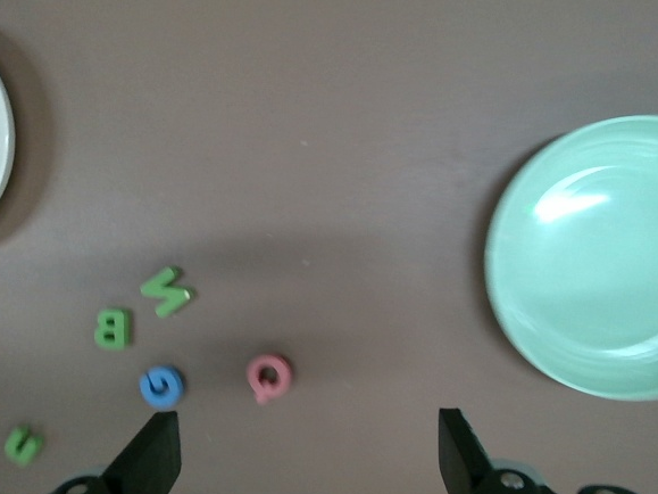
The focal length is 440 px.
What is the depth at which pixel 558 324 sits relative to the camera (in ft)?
1.056

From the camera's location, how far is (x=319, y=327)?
34.5cm

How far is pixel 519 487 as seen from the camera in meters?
0.098

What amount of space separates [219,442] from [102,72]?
1.015ft

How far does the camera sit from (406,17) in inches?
12.89

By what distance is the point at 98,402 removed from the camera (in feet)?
1.194

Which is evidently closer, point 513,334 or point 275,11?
point 513,334

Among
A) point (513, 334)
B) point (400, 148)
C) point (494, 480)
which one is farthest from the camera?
point (400, 148)

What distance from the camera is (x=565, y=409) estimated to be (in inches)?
13.07

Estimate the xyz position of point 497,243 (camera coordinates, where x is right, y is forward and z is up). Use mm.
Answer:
(120, 311, 3)

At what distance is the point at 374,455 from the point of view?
34.6cm

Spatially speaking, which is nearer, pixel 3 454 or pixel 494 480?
pixel 494 480

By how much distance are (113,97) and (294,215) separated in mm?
171

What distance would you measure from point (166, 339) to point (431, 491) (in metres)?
0.245

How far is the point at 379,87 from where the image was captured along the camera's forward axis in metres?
0.332

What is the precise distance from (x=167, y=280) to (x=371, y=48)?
0.236 meters

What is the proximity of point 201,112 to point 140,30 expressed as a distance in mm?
79

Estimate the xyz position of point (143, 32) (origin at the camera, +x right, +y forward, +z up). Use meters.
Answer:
(-0.143, 0.344, 0.166)

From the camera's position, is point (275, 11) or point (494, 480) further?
point (275, 11)

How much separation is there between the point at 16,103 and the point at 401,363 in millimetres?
370

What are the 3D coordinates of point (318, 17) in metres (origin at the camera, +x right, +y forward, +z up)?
(-0.008, 0.333, 0.172)

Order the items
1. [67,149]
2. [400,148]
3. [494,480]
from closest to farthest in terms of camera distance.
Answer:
[494,480] → [400,148] → [67,149]

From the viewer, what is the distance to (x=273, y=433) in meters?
0.353
